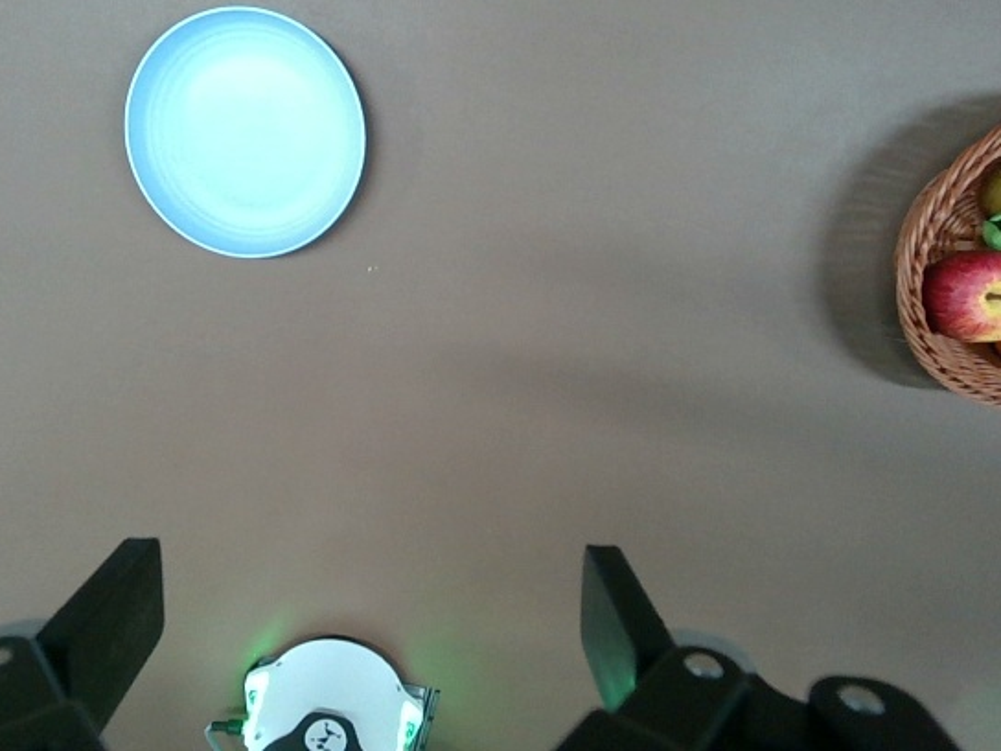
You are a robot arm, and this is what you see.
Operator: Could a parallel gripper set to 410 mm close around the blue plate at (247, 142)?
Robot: Yes.
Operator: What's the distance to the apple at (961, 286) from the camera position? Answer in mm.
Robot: Approximately 528 mm.
